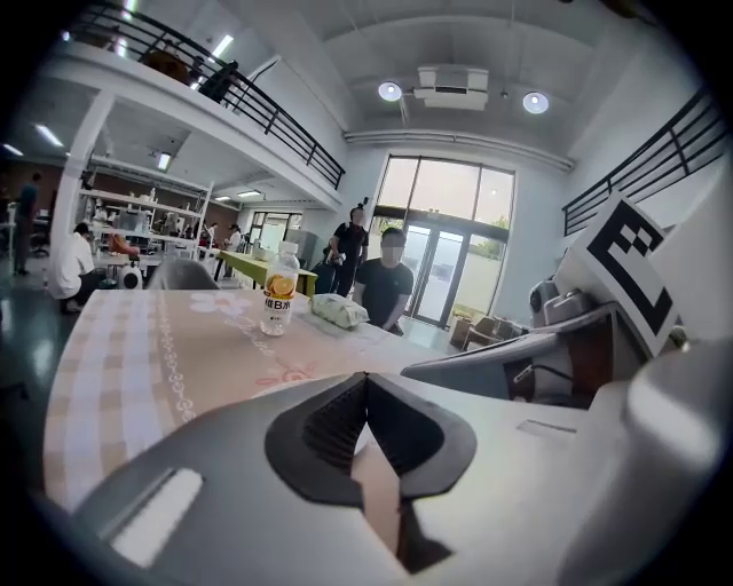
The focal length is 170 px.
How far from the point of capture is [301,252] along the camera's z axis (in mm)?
4567

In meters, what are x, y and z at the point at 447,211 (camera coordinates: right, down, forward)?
(2.002, -1.921, 3.868)

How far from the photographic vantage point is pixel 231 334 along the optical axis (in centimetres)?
27.4

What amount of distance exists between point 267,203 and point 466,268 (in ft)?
20.51

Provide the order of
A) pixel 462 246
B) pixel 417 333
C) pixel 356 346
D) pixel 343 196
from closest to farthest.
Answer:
pixel 356 346 → pixel 417 333 → pixel 462 246 → pixel 343 196

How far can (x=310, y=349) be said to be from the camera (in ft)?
1.05

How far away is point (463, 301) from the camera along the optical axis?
3.75m

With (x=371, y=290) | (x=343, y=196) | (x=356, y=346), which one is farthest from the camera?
(x=343, y=196)

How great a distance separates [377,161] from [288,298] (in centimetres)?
528.7

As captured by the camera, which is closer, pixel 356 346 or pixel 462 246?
pixel 356 346

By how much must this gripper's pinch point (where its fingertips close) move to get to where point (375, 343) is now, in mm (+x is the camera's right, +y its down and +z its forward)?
(13, 90, 320)

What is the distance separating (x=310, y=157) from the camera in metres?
3.38

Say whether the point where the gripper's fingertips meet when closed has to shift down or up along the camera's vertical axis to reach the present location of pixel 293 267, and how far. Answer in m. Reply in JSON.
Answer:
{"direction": "up", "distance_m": 0.094}

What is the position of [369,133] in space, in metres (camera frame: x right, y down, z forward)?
(0.070, -4.185, 3.734)

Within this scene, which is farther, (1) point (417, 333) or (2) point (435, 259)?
(2) point (435, 259)

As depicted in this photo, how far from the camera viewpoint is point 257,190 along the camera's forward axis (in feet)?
12.46

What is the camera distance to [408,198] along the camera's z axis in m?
4.20

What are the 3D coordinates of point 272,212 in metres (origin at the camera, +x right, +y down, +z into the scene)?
(-3.312, -2.658, 5.321)

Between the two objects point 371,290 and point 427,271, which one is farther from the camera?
point 427,271

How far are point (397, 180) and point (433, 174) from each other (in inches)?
38.26

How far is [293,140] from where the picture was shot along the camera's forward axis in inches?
110.05

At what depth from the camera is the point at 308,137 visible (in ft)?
9.98

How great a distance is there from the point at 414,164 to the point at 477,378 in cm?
548.0

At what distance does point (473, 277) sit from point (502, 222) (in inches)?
60.90

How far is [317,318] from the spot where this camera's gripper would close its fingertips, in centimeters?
40.8

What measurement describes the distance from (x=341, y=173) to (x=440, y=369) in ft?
18.46

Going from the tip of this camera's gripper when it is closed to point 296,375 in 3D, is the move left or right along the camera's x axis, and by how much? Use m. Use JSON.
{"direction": "left", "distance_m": 0.116}
